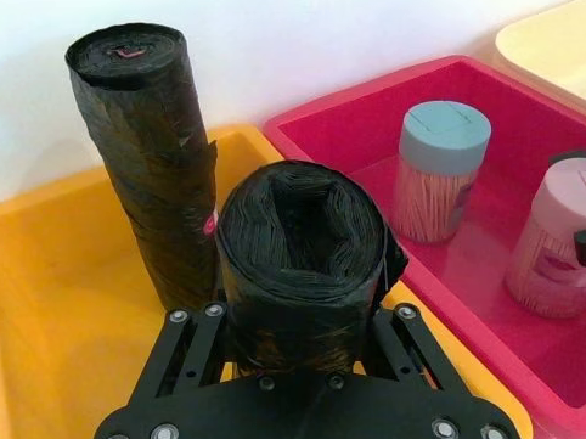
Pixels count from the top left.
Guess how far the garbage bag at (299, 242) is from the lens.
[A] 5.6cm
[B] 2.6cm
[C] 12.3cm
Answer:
C
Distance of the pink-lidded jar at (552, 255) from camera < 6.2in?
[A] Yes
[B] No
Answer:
B
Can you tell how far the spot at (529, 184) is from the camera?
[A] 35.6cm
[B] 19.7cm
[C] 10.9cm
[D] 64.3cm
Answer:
A
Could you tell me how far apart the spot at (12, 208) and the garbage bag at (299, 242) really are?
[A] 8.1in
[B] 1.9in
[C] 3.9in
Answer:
A
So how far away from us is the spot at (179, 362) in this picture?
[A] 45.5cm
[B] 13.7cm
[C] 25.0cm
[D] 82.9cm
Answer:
B
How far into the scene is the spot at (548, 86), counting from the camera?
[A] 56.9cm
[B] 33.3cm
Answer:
B
